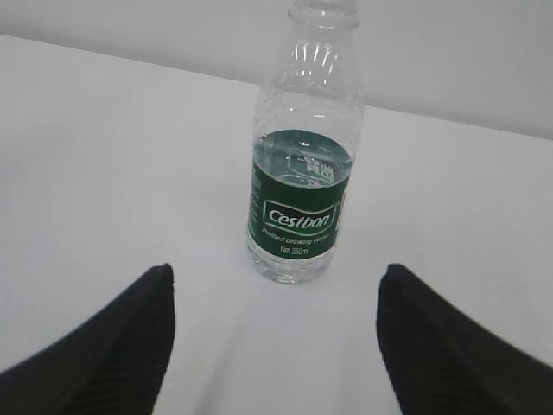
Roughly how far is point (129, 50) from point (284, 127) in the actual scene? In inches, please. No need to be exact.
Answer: about 16 in
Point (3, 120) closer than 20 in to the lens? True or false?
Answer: true
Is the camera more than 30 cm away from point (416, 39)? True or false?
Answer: true
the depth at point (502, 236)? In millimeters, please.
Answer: about 327 mm
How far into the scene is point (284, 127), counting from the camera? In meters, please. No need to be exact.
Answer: about 0.22 m
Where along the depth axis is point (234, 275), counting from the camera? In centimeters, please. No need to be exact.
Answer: about 28 cm
